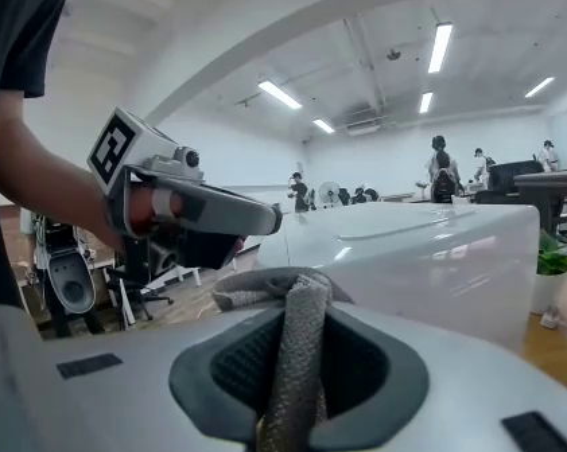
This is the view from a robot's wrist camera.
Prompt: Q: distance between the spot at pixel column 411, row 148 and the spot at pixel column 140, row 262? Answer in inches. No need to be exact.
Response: It's about 243 in.

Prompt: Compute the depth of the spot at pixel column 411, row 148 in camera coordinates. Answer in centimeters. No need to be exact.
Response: That's 467 cm.

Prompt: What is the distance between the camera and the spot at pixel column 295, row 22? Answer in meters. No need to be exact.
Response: 0.88 m from the camera.

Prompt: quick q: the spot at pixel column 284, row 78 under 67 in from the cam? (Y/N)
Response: N

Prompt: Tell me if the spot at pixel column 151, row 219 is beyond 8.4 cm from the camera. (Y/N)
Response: Y

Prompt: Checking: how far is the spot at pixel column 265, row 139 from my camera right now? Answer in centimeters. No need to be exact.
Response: Close to 502 cm.

